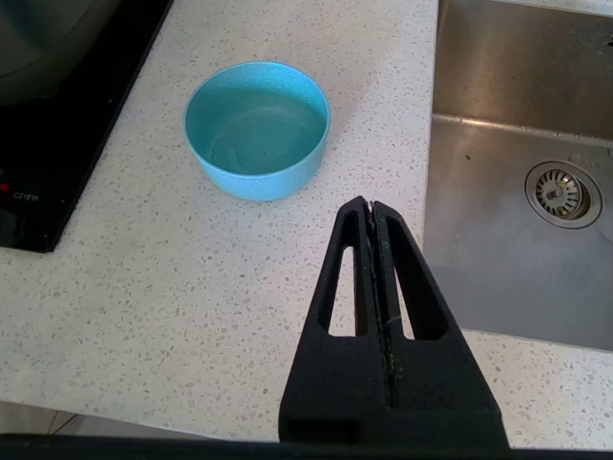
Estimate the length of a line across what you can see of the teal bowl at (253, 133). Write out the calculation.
Physical size ≈ 12.1 cm
Opposite edges: (241, 197), (268, 61)
Apparent size = sqrt((268 - 241)^2 + (197 - 61)^2) = 139 px
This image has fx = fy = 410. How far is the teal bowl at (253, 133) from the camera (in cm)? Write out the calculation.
Depth = focal length * physical size / apparent size = 410 * 12.1 / 139 = 35.7 cm
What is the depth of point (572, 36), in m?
0.461
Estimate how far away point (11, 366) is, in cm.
30.5
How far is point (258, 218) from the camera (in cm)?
35.9
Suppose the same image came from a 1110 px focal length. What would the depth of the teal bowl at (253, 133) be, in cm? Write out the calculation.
Depth = focal length * physical size / apparent size = 1110 * 12.1 / 139 = 96.6 cm
